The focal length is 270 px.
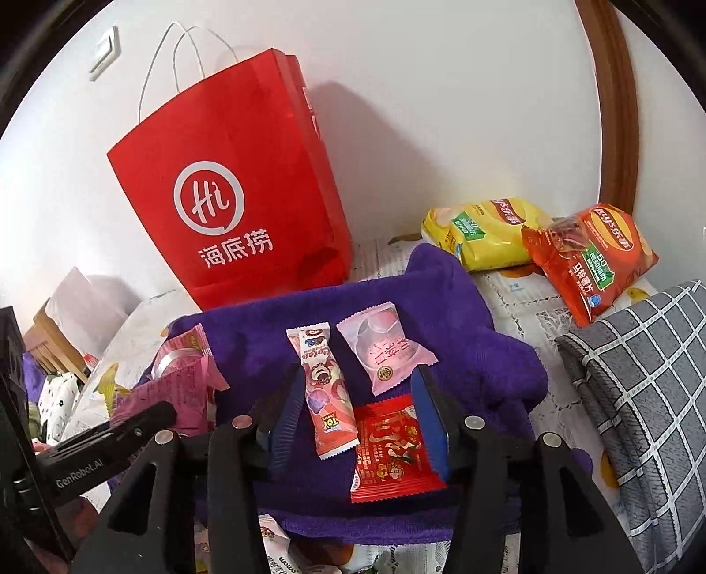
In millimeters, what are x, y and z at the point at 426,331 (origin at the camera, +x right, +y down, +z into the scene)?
(57, 25, 222)

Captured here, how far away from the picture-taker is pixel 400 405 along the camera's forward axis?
171mm

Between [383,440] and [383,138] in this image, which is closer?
[383,440]

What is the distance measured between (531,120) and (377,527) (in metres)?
0.473

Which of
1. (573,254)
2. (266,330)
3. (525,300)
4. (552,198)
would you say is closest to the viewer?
(573,254)

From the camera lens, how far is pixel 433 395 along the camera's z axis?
8.9 cm

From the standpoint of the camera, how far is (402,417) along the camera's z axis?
0.521 feet

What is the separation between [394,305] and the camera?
24.4 cm

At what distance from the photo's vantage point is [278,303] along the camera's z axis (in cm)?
26.9

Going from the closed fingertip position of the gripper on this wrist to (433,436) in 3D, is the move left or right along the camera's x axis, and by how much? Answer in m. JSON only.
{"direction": "right", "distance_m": 0.023}

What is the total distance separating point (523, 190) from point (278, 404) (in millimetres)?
432

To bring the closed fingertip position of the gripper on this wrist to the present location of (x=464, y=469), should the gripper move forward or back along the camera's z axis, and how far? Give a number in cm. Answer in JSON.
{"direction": "back", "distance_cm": 6.9}

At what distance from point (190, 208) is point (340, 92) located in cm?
22.8

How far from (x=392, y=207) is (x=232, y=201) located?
221 mm

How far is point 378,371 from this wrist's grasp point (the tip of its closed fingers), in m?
0.073

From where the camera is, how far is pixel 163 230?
25.0cm

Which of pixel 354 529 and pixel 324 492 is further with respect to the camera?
pixel 324 492

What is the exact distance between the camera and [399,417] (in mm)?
159

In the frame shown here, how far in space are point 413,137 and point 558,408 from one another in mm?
339

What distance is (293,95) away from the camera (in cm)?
18.5

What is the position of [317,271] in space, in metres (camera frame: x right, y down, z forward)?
(-0.047, -0.033, 0.301)

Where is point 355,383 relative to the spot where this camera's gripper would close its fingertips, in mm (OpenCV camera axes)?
(-4, 28, 77)

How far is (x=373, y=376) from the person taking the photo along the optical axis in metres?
0.200

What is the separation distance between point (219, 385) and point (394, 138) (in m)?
0.345

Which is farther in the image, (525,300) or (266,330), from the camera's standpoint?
(266,330)

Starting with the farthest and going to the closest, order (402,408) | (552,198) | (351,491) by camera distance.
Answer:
(552,198), (402,408), (351,491)

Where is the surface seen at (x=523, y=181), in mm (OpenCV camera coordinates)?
(253, -184, 331)
